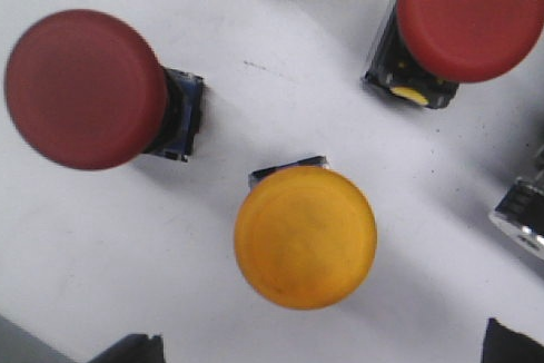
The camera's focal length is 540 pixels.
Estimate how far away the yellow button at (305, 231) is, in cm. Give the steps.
True size ≈ 3.8 cm
Opposite edges: (305, 166), (305, 308)
Size in pixels = 308 - 166 = 142 px
Depth = focal length × true size / size in pixels = 540 × 3.8 / 142 = 14.5 cm
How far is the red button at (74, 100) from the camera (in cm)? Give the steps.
True size ≈ 3.8 cm
Opposite edges: (31, 144), (139, 36)
Size in pixels = √((139 - 31)² + (144 - 36)²) = 153 px
Depth = focal length × true size / size in pixels = 540 × 3.8 / 153 = 13.4 cm
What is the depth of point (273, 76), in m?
0.208
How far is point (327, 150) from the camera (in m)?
0.213
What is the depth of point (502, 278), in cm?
22.6
